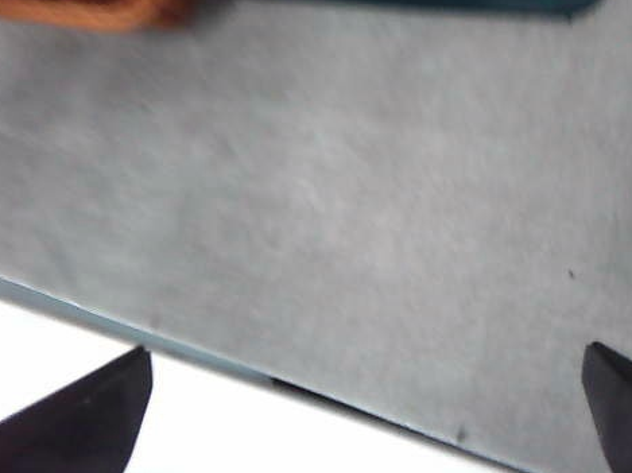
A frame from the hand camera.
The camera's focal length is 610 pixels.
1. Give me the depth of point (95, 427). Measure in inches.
Approximately 4.2 inches
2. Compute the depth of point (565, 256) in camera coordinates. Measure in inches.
Approximately 12.8 inches
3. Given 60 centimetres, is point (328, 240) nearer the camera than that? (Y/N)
Y
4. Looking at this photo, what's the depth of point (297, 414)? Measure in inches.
Approximately 15.0 inches
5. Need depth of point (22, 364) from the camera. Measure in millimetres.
Approximately 479 millimetres
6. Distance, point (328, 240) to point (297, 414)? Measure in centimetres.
Approximately 10.9 centimetres
